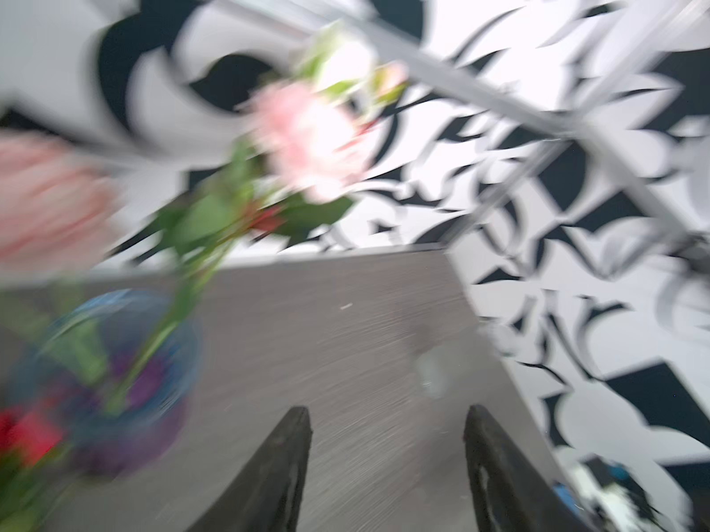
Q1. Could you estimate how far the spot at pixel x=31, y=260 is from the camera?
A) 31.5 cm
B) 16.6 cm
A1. B) 16.6 cm

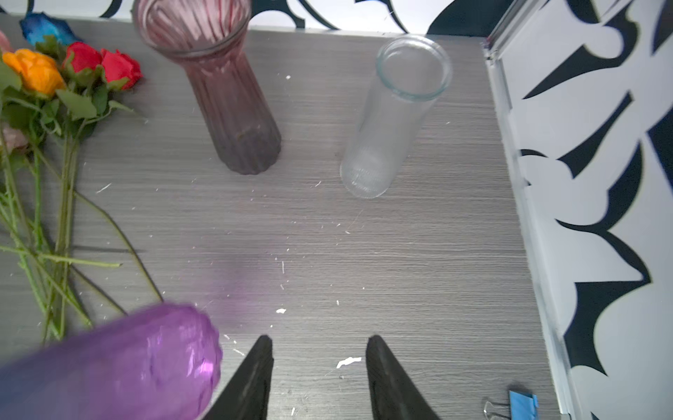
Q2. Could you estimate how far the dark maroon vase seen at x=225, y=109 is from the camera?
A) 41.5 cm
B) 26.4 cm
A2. B) 26.4 cm

